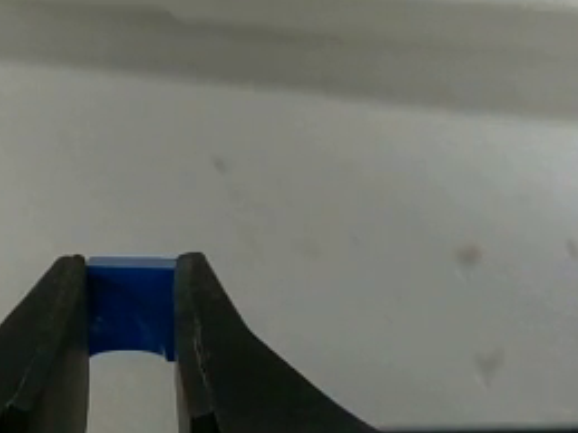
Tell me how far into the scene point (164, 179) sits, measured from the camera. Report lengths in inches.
About 9.9 in
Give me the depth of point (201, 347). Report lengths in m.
About 0.102 m
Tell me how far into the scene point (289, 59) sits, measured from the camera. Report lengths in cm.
About 24.6 cm
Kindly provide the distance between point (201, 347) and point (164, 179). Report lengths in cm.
About 15.4 cm
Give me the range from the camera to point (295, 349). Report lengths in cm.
About 24.2 cm
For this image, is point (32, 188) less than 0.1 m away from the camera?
No
